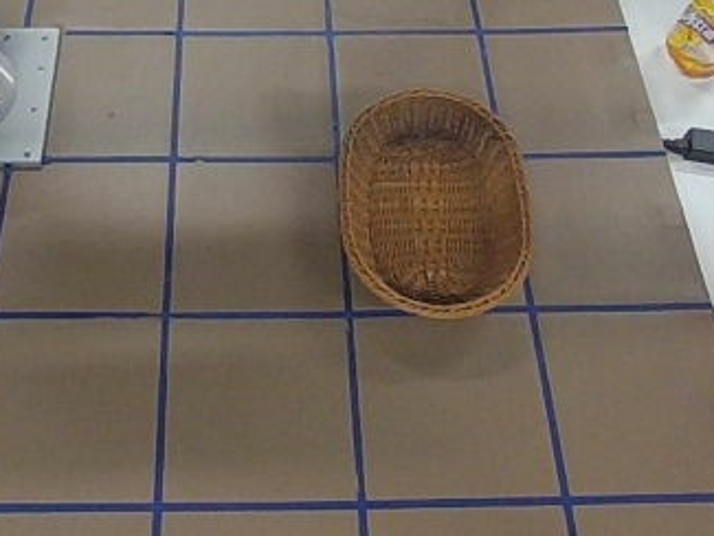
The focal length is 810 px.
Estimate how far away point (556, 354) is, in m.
1.031
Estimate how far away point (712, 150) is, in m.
1.255
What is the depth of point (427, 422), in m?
0.993
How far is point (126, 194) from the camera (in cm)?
115.1
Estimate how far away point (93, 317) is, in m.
1.063
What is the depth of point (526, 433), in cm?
98.2
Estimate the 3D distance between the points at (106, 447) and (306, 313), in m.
0.302
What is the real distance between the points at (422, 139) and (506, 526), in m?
0.529
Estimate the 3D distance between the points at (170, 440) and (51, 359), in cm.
18.8
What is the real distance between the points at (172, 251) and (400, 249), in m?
0.312
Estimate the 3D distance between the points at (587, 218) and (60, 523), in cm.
79.9
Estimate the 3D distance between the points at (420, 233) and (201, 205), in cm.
30.8
